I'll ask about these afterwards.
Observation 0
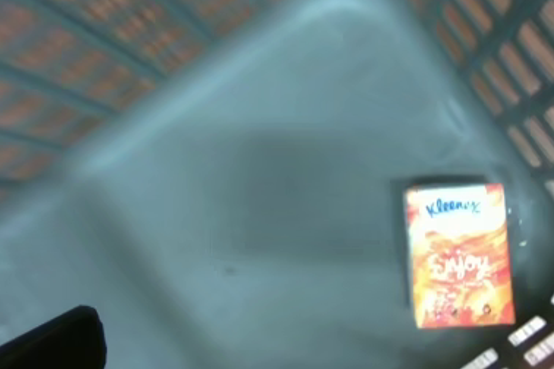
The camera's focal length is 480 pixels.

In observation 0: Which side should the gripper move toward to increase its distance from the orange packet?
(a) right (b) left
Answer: b
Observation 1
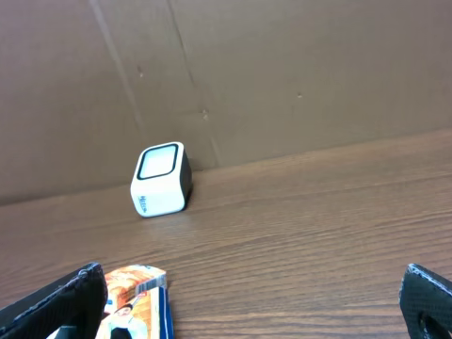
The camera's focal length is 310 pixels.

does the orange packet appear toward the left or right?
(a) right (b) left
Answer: b
